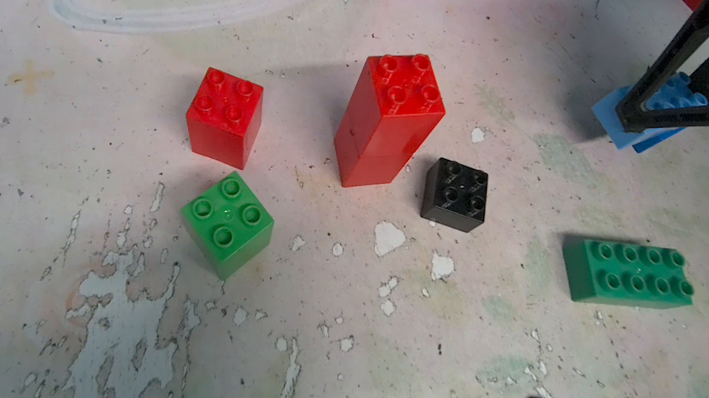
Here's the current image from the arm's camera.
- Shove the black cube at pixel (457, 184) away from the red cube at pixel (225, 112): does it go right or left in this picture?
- Right.
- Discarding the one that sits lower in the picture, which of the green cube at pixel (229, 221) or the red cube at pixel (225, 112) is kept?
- The red cube.
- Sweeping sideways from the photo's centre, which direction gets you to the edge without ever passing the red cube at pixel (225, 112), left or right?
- Right.
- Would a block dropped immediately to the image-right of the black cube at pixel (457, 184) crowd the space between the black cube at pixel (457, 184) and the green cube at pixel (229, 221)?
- No.
